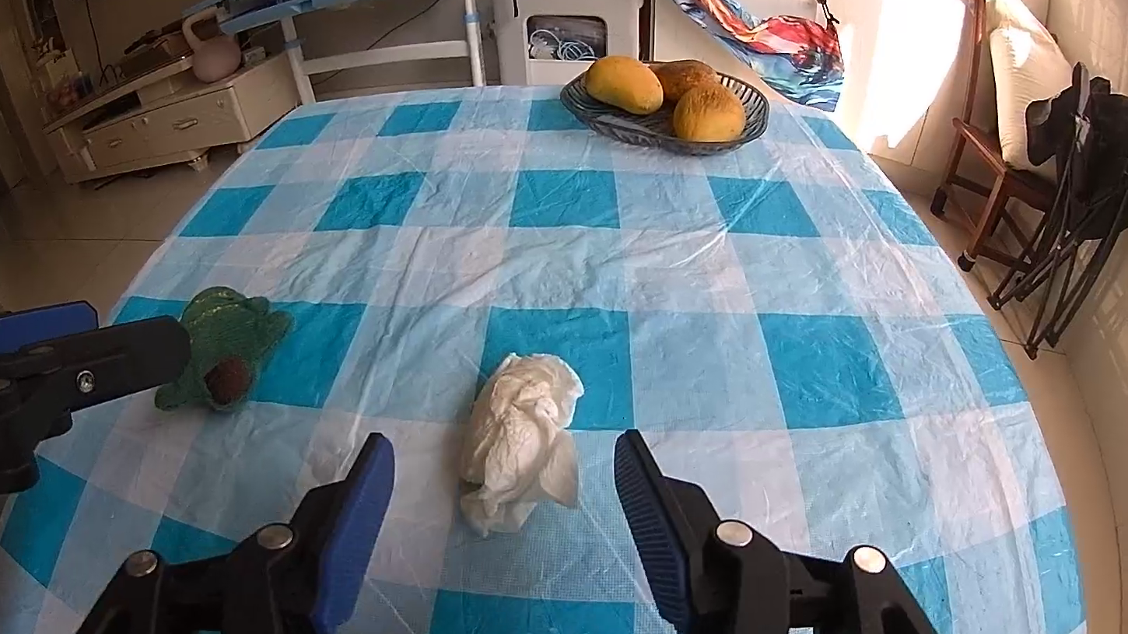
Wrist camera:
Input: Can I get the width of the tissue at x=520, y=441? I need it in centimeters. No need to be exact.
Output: 3 cm
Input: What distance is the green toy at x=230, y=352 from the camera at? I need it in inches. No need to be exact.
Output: 6 in
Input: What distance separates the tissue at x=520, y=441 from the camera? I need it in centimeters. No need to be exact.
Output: 13 cm
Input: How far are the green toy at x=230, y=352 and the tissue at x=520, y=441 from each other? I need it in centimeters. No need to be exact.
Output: 11 cm
